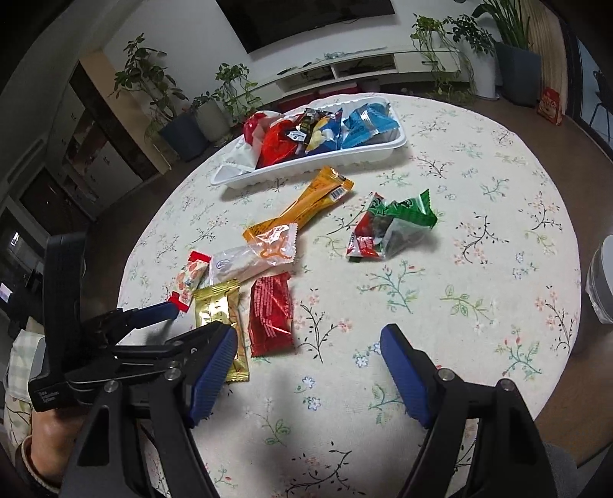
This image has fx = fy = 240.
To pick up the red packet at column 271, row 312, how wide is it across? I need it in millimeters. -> ~32 mm
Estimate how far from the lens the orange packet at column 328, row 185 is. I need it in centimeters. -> ~22.6 cm
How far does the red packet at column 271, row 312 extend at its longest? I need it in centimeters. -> ~5.8 cm
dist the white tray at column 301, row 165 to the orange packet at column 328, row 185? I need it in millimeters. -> ~63 mm
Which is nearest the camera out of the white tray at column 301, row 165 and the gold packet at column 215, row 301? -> The gold packet
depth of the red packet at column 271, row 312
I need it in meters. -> ~0.168 m
